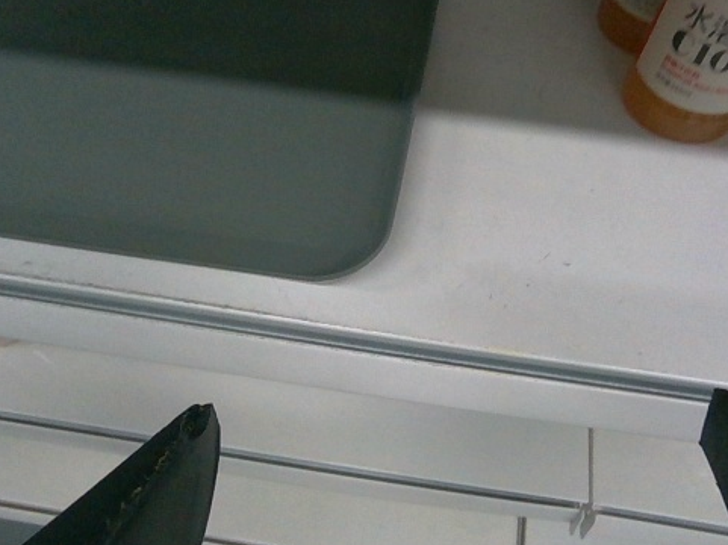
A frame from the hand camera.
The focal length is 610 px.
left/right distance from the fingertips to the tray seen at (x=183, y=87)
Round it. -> 0.13 metres to the left.
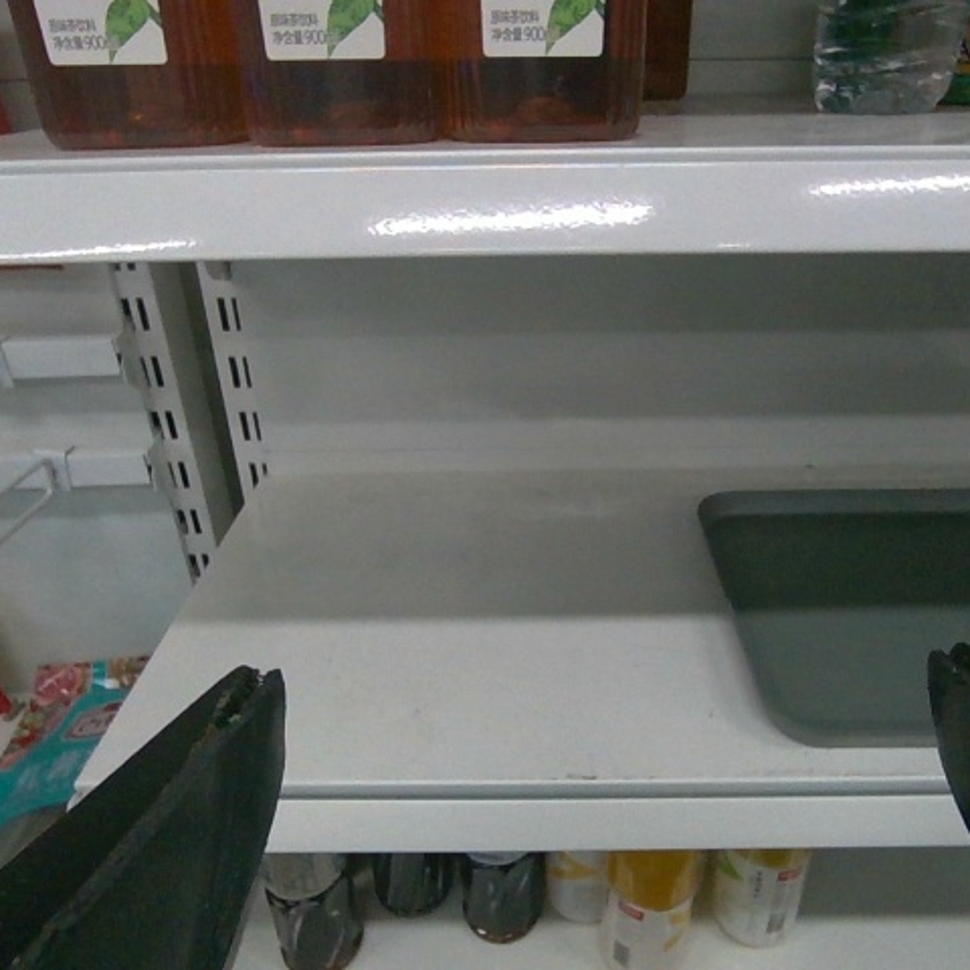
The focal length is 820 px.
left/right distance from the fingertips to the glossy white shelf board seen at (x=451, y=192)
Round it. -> 0.03 metres to the left.
